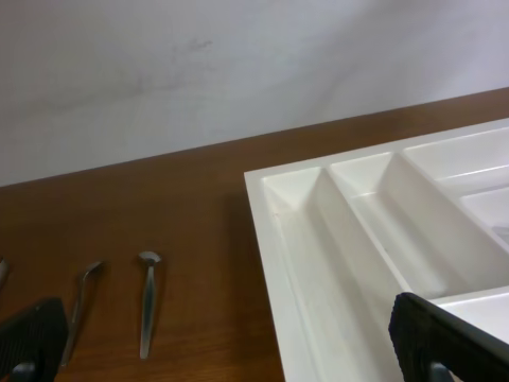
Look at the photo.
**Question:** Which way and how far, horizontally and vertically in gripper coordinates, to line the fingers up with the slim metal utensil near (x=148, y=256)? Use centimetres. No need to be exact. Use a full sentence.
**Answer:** Aligning the claw with the slim metal utensil near (x=148, y=256) in the gripper's frame takes 9 cm left and 17 cm down.

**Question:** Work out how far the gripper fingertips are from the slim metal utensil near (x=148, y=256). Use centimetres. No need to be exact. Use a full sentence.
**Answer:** From the end effector fingertips to the slim metal utensil near (x=148, y=256) it is 31 cm.

